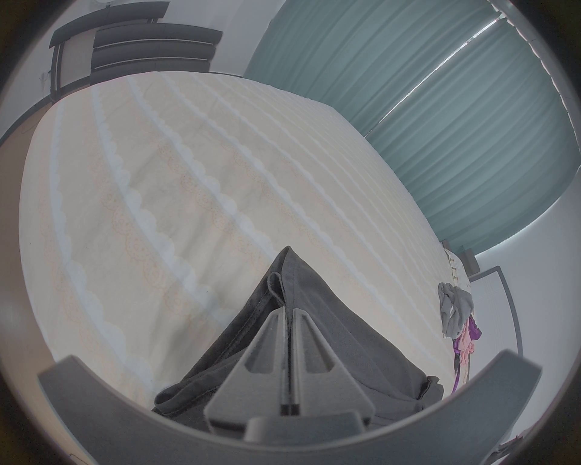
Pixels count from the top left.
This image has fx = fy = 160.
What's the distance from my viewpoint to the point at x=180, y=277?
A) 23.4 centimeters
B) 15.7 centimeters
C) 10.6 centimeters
C
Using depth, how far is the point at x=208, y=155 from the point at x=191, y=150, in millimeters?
23 millimeters
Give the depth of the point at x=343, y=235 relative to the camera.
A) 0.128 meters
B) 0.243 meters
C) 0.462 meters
B
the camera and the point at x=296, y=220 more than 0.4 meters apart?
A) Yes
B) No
B
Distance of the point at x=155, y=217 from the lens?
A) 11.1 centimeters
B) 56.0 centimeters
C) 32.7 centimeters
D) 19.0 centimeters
A
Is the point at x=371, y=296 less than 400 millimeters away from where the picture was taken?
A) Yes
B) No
A
